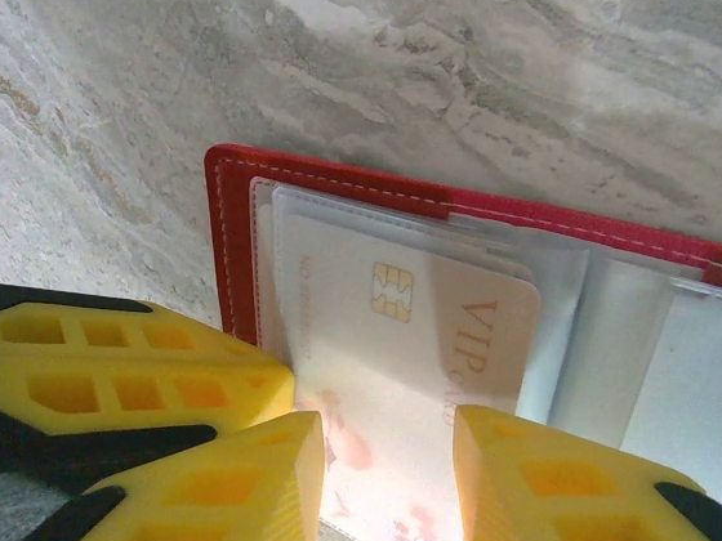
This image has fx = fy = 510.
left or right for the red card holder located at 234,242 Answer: Left.
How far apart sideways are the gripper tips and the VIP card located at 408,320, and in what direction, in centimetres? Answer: Right 0.4 centimetres.
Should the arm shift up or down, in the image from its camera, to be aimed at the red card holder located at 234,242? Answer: Up.
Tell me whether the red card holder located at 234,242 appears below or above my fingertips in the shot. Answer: Above.
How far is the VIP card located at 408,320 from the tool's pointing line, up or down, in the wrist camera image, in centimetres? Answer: Up 1.5 centimetres.
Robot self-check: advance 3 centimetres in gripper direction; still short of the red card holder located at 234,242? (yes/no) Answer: Yes.
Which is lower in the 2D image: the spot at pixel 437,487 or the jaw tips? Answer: The spot at pixel 437,487.
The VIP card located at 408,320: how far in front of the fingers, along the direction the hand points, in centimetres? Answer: 1.5 centimetres.
